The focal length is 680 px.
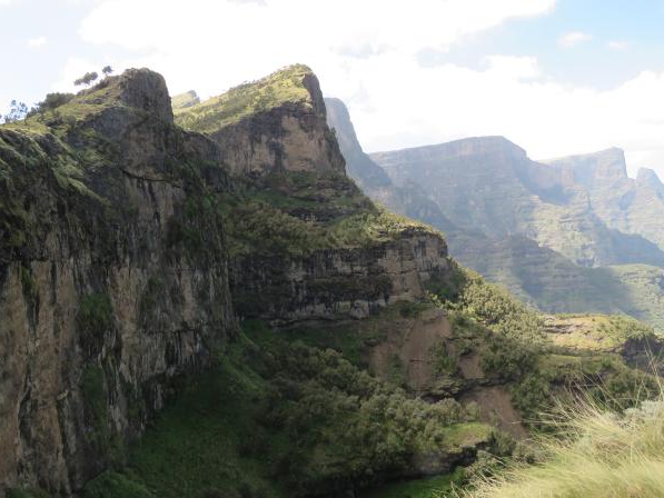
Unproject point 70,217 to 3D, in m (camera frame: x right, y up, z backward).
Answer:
(-14.33, 1.74, -37.17)

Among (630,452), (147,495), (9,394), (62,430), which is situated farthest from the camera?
(147,495)

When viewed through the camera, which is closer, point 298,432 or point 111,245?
point 111,245

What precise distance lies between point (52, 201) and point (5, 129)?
4265 mm

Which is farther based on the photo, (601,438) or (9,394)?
(9,394)

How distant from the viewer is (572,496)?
745cm

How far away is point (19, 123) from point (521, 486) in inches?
1850

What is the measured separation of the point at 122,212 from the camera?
154 feet

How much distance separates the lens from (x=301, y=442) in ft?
187

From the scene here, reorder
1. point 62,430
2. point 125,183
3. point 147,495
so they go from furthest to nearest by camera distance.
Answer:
1. point 125,183
2. point 147,495
3. point 62,430

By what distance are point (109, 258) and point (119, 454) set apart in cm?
1226

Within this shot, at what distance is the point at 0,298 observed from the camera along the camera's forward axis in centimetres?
2700

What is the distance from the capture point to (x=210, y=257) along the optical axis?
2567 inches

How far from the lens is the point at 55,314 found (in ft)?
111

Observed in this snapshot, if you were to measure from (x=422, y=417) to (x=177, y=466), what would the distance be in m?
23.8

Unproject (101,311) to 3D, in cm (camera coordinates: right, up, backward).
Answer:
(-1370, -374, -4032)

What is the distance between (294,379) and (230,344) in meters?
8.27

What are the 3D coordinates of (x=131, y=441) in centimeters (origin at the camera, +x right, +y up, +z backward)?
(-1359, -1310, -4598)

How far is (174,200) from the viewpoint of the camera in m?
56.6

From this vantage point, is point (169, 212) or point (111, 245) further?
point (169, 212)

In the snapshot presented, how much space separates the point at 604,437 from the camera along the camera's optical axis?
8.42 meters

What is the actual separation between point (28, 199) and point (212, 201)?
40919 mm

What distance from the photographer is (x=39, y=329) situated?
3170cm
